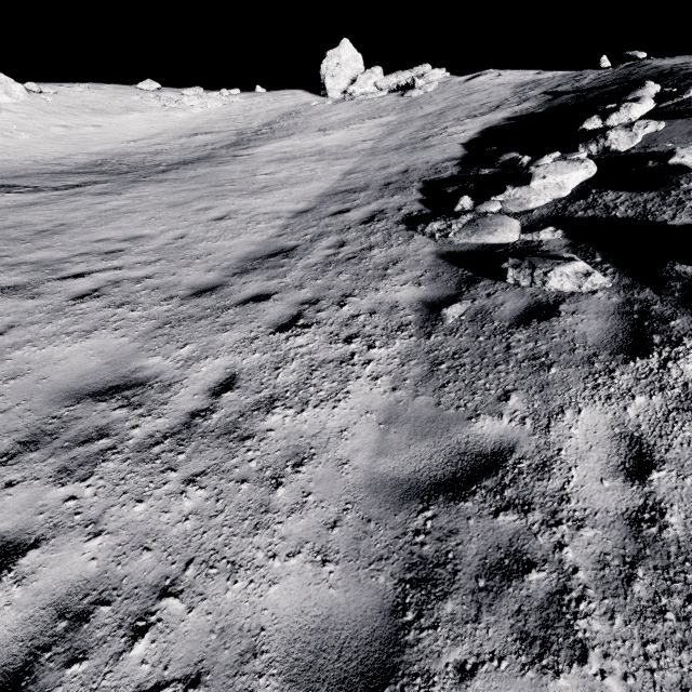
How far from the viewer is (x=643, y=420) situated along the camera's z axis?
10.1 feet

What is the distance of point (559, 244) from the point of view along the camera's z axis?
17.9 feet

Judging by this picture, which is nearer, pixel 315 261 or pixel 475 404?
pixel 475 404

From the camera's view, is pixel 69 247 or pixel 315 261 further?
pixel 69 247

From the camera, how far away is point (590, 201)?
6.17 m

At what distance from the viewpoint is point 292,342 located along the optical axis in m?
4.73

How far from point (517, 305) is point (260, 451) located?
3.70 metres

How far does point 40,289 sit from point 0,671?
6391 millimetres

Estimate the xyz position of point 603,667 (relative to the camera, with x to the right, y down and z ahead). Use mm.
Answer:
(1510, 1883, 2025)

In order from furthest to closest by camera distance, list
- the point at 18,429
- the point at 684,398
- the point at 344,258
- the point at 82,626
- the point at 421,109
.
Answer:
the point at 421,109 > the point at 344,258 > the point at 18,429 > the point at 684,398 > the point at 82,626

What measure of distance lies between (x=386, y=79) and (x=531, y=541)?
91.8 feet

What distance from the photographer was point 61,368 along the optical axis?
4.64m

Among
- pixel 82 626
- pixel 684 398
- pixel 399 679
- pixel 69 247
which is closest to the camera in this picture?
pixel 399 679

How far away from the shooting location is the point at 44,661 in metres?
2.24

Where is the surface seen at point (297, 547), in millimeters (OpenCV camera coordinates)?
(-382, 1600, 2746)

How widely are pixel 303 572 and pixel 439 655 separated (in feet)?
3.40

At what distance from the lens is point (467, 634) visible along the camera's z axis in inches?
87.5

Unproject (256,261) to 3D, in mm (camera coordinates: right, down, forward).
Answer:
(-1836, -1747, 7121)

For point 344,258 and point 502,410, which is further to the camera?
point 344,258

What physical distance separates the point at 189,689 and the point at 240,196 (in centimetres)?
1115

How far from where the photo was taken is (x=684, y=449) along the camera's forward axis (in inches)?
113

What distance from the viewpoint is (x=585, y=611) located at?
88.3 inches

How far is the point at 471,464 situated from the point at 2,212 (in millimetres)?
15035
